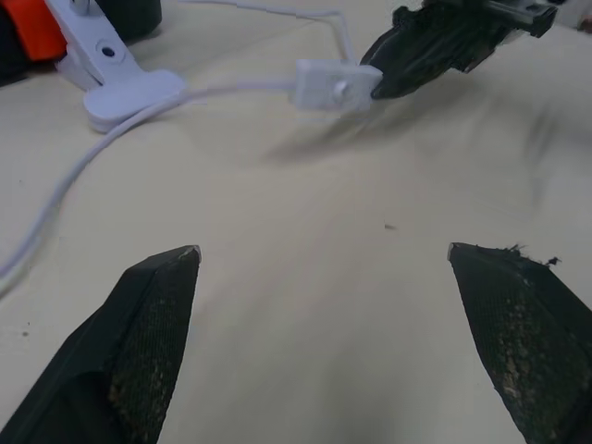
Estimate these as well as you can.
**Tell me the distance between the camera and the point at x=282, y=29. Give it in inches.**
14.3

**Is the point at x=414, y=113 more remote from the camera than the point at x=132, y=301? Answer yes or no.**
Yes

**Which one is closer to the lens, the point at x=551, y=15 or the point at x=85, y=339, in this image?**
point at x=85, y=339

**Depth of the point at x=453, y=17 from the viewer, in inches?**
8.2

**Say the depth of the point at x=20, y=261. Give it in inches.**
6.7

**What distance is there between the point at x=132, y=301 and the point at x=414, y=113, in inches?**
10.9

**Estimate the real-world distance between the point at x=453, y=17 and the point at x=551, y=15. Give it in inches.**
1.9

